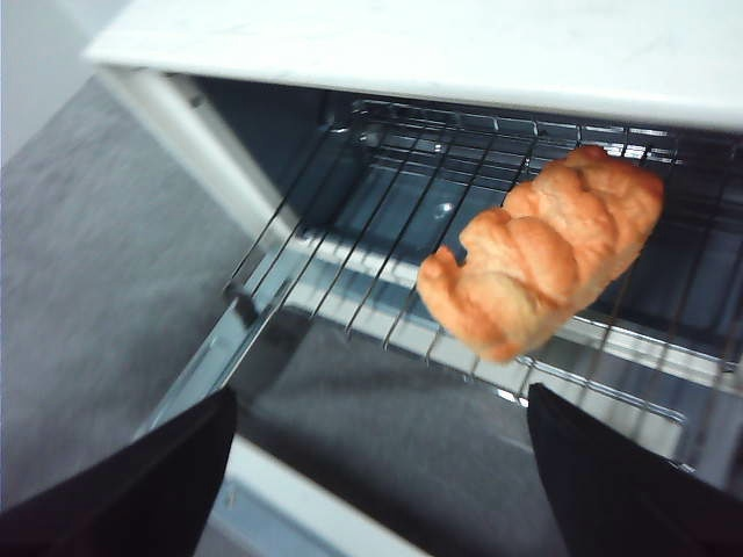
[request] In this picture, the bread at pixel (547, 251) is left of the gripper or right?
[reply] right
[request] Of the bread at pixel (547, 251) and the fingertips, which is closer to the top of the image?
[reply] the bread at pixel (547, 251)
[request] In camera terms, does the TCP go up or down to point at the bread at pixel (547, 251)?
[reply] up
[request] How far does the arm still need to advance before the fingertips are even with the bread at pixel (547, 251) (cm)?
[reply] around 8.2 centimeters
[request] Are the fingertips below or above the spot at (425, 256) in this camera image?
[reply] below
